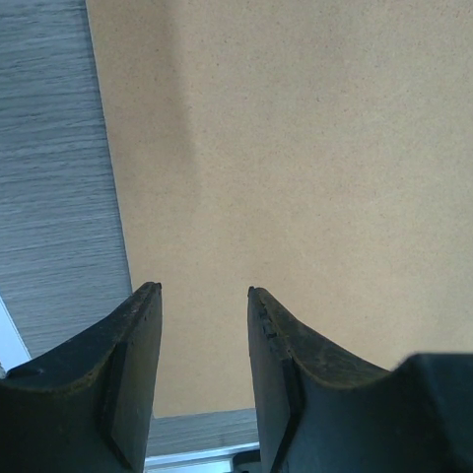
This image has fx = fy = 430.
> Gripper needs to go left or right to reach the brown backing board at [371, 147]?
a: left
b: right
b
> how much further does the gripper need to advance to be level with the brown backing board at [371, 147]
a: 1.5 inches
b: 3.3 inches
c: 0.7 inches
b
